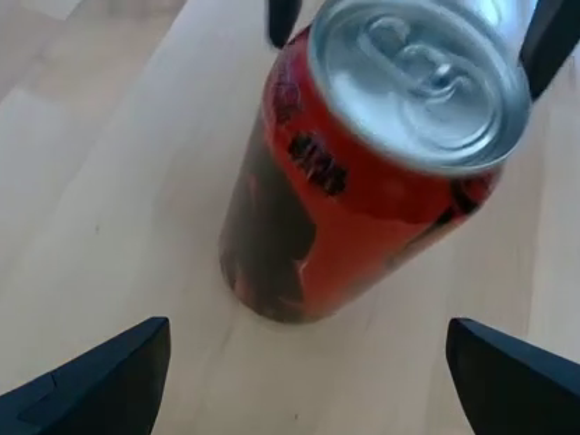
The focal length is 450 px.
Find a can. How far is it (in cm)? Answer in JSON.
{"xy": [396, 100], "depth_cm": 10.6}
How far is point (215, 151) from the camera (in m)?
0.228
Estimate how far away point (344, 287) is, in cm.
15.3
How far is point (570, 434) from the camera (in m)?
0.068
